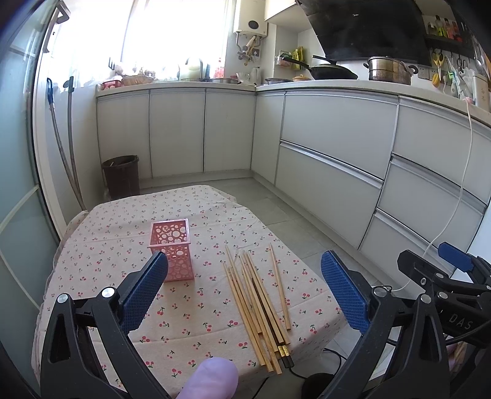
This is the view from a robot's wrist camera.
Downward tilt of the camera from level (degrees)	27
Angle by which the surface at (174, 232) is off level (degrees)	82
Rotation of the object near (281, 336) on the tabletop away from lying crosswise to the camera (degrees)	75
